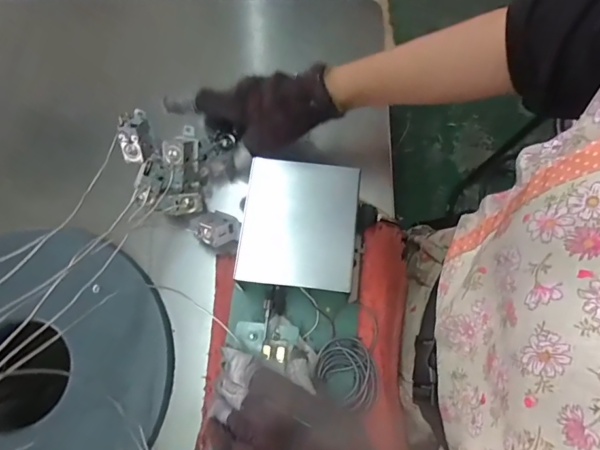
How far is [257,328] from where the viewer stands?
0.409 meters

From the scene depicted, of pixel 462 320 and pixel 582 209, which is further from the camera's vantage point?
pixel 462 320

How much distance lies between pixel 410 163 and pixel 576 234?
125.0 cm

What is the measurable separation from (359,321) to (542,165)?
0.249 meters

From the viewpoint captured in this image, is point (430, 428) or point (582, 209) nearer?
point (582, 209)

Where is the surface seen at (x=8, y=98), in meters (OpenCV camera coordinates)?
(-0.358, -0.155, 0.510)

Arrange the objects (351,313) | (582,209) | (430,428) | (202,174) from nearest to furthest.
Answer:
(582,209)
(430,428)
(351,313)
(202,174)

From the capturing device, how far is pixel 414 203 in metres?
1.409

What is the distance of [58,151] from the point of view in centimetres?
53.3

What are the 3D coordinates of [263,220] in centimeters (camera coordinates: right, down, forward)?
(-3.5, -0.4, 39.5)

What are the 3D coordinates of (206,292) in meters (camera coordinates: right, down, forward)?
(-0.118, 0.085, 0.525)

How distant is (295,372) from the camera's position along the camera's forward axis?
367 mm

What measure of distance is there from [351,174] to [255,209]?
9.8 centimetres

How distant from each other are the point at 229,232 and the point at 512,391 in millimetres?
305

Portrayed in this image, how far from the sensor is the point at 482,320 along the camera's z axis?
0.940ft

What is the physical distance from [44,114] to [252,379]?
434 mm

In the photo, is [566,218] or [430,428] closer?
[566,218]

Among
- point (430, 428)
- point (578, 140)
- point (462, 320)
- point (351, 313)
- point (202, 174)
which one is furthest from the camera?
point (202, 174)

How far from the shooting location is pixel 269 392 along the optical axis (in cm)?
32.8

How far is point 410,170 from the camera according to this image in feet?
4.678

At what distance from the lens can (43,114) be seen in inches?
20.82

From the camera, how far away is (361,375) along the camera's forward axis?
0.429 meters

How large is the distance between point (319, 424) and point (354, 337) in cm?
14.2
